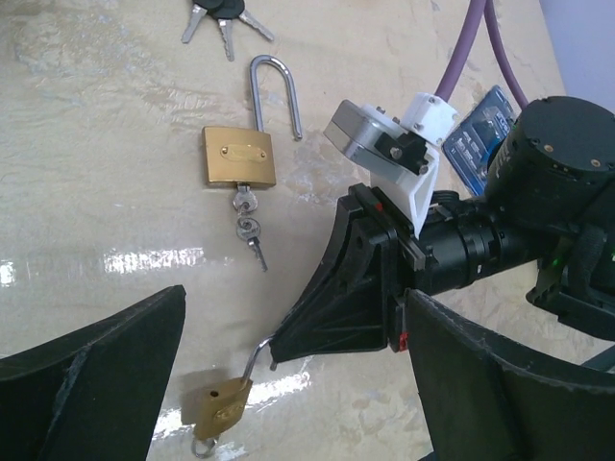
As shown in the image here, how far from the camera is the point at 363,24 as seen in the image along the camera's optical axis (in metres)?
0.427

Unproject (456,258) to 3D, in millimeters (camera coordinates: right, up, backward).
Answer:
(89, -16, -233)

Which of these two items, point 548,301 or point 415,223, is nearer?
point 415,223

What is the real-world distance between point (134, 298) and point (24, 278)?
6.1cm

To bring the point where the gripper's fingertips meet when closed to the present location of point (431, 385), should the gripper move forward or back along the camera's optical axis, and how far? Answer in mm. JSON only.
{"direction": "back", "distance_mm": 36}

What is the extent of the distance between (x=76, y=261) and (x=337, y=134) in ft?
0.593

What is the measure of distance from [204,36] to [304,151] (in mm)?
128

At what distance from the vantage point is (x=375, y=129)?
181mm

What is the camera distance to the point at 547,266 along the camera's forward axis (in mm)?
250

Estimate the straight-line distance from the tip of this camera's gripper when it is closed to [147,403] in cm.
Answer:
6.2

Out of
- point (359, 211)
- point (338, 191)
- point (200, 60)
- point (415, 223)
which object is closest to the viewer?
point (415, 223)

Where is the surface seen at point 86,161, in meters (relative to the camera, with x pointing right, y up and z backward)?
(-0.152, 0.048, -0.249)

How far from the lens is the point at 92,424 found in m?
0.085

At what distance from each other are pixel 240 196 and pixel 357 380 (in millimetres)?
186

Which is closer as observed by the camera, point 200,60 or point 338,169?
point 200,60

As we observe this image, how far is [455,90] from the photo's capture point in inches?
19.50

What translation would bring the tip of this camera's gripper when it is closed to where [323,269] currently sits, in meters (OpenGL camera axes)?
(0.015, 0.000, -0.104)

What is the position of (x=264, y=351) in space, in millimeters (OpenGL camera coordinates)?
(-37, -90, -286)

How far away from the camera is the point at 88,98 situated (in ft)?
0.846

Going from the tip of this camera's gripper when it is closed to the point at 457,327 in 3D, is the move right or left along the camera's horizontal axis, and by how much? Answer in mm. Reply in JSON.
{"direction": "right", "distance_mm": 47}

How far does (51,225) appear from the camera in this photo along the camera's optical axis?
0.759 feet

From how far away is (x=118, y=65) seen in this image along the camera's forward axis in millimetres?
273

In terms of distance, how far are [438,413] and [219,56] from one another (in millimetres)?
317

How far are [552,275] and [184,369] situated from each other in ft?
0.825

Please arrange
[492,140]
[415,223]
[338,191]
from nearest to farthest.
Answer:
[415,223] < [338,191] < [492,140]

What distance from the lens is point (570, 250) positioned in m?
0.225
